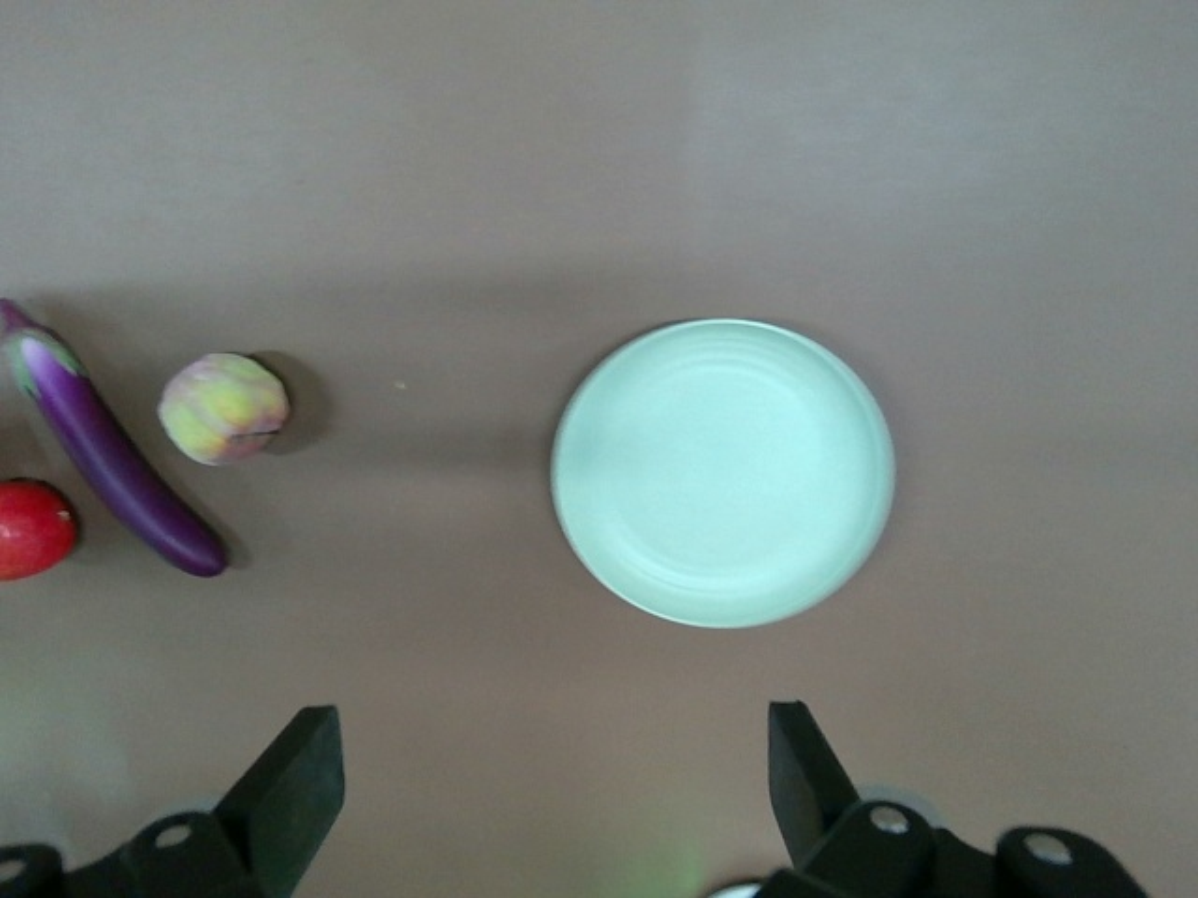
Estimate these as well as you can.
In the picture, would the apple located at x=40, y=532 be moved right or left to get to the green plate located at x=721, y=472?
1: left
2: right
Answer: 2
is a 140 mm opening between the fingers wide enough for the green plate located at x=721, y=472?
1: No
2: Yes
Answer: 1
For moving the eggplant to the apple, state the direction in the image: up or down.
1: up
2: down
Answer: 2
